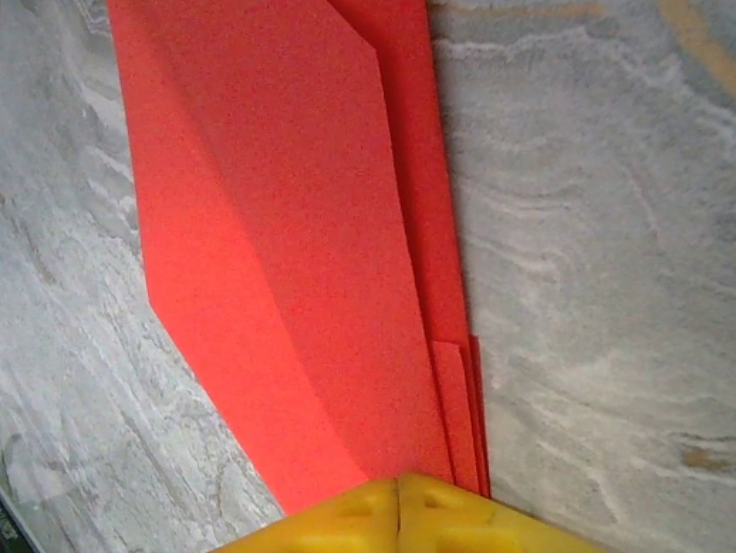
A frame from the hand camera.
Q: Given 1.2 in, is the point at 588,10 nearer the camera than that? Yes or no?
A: No.
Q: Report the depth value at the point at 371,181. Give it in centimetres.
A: Depth: 8.3 cm.
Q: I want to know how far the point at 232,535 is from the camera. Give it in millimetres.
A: Roughly 143 mm.
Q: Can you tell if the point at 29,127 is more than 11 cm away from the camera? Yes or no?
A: Yes.
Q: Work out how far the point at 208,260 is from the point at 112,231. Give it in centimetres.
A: Roughly 5.4 cm in a straight line.
